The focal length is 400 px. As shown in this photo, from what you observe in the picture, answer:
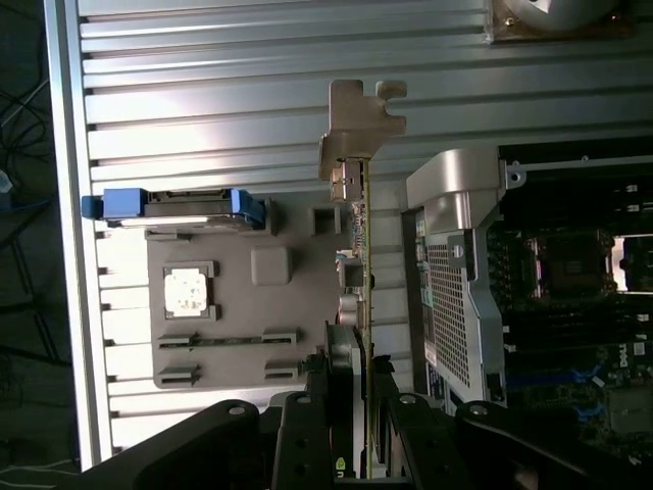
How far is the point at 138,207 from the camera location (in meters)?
0.28

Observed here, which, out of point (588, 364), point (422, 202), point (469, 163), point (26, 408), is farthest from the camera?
point (26, 408)

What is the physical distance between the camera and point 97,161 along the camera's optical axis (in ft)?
1.47

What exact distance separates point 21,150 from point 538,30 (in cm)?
147.8

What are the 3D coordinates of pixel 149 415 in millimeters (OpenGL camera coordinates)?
(-196, -185, -445)

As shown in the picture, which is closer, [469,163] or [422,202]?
[469,163]

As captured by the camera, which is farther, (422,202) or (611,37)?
(611,37)

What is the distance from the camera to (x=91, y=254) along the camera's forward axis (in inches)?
17.43

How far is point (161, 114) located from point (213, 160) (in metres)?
0.08

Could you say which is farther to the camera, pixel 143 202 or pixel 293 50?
pixel 293 50

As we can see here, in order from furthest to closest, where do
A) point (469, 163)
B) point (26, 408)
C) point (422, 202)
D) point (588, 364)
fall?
point (26, 408) > point (588, 364) > point (422, 202) > point (469, 163)

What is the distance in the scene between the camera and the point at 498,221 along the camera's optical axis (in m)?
0.42

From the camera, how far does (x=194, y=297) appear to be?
0.42 metres

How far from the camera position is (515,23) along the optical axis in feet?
1.44

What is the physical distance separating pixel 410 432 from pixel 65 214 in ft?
1.55

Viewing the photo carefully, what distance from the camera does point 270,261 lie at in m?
0.30

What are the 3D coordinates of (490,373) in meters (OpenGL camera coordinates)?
(0.114, -0.085, -0.277)

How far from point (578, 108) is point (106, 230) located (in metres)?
0.55

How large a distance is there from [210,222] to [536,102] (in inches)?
15.11

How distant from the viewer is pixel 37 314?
1258 millimetres

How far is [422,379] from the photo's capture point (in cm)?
42.7

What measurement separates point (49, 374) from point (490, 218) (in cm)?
147.3

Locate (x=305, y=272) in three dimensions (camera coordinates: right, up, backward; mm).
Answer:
(-22, -24, -439)
